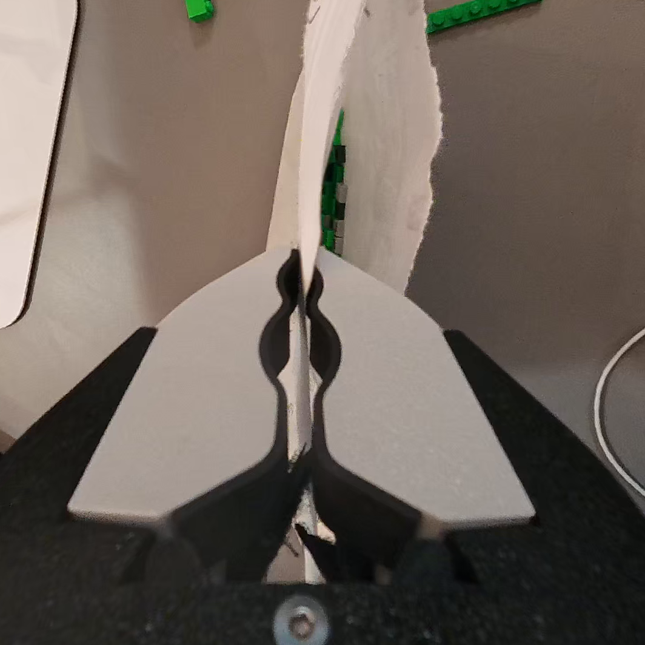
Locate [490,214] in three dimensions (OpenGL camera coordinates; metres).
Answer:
(0.082, 0.054, -0.240)

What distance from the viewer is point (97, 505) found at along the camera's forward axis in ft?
0.21

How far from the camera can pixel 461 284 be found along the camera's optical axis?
25.1 centimetres

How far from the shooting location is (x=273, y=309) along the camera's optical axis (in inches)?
3.98

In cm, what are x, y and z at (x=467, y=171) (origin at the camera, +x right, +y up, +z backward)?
(7.0, 7.5, -23.6)

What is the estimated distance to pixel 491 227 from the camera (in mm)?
241

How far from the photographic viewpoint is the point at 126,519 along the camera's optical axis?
6.4 cm

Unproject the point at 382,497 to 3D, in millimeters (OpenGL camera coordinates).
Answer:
(8, -23, -69)

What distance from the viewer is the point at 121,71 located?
25.1 centimetres

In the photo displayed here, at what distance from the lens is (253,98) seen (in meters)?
0.24

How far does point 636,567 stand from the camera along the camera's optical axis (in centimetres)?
6.3

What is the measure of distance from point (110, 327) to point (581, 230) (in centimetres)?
26.3

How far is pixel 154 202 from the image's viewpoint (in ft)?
0.88
